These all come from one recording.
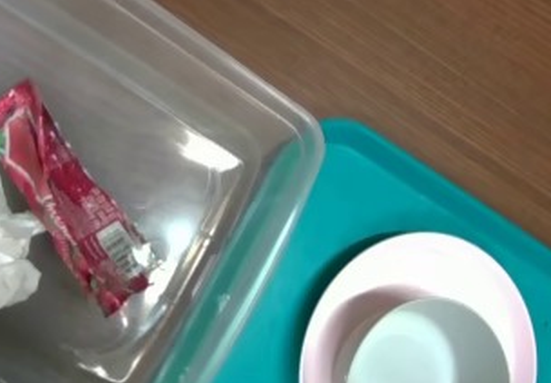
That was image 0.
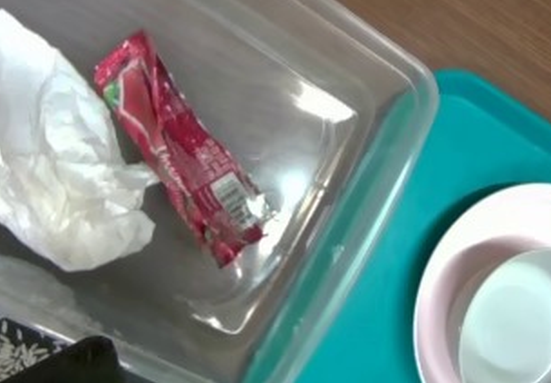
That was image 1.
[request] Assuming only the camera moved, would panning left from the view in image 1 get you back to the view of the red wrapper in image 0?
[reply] no
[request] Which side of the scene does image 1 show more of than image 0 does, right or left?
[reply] left
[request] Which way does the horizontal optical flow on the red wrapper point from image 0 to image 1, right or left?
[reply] right
